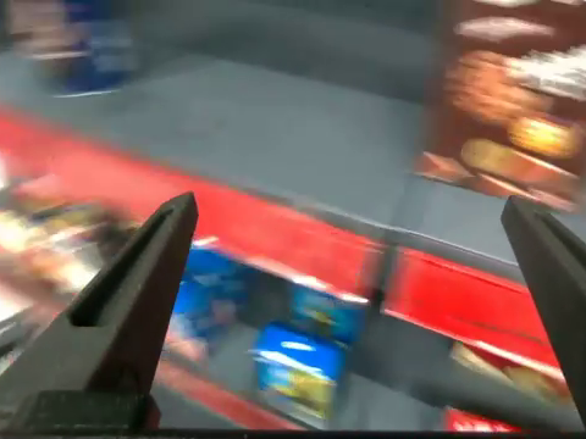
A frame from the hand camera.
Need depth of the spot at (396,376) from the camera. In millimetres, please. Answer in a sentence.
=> Along the camera's viewing axis, the spot at (396,376) is 560 millimetres out.
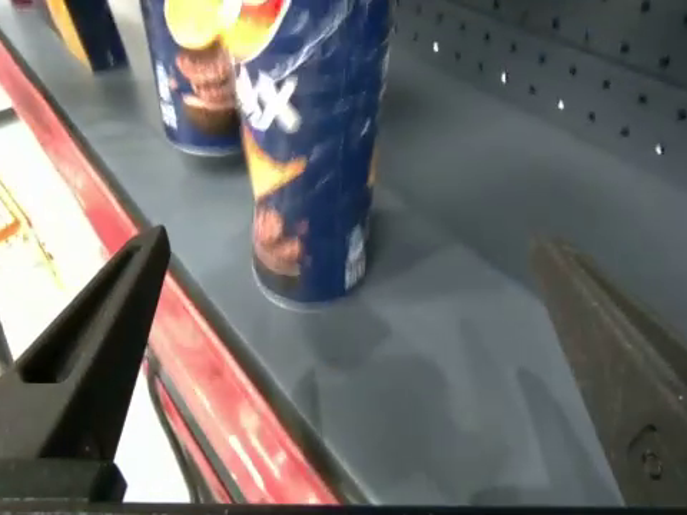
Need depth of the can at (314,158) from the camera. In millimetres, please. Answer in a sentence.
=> Along the camera's viewing axis, the can at (314,158) is 189 millimetres out.
